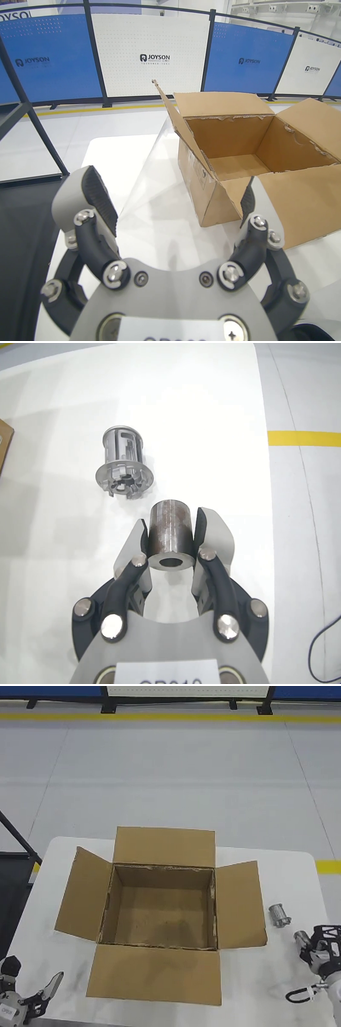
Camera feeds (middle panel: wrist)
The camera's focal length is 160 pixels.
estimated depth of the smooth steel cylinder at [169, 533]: 4 inches
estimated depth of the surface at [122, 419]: 9 inches
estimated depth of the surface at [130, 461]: 6 inches
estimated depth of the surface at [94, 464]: 8 inches
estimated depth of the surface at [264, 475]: 7 inches
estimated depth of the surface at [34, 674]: 7 inches
